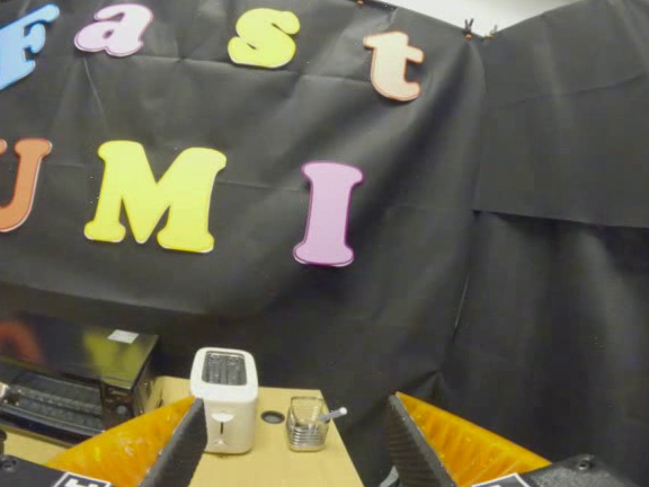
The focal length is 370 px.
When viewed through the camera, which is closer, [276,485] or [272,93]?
[276,485]

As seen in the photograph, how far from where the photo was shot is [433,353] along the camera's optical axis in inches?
41.74

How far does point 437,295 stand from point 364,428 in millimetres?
540

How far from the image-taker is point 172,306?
2.863 ft

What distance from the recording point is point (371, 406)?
3.386 feet

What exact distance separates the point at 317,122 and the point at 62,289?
863mm

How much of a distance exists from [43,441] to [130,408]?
233 mm

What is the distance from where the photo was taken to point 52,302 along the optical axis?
773 millimetres

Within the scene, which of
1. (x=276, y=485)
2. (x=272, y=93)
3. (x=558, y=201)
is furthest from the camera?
(x=272, y=93)

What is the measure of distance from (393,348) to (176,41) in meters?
1.206

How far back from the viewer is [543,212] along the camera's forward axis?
0.780 m

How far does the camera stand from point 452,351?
103.6 cm

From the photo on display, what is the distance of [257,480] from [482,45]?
4.940 feet

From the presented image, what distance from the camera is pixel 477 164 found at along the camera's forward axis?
1036 mm

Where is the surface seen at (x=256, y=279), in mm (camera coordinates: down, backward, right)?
(103, -919, -174)

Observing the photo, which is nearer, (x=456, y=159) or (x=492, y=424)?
(x=492, y=424)

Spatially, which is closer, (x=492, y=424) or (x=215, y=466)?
(x=215, y=466)

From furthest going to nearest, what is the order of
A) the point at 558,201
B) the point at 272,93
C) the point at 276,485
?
the point at 272,93 → the point at 558,201 → the point at 276,485

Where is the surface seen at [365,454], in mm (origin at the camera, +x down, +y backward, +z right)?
(819, -1056, 164)

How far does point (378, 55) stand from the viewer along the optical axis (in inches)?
37.65

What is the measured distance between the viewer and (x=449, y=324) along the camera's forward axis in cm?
106.0

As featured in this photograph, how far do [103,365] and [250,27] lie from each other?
103.6cm

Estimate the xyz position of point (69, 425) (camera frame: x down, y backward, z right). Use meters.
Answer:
(0.357, -0.439, -0.434)
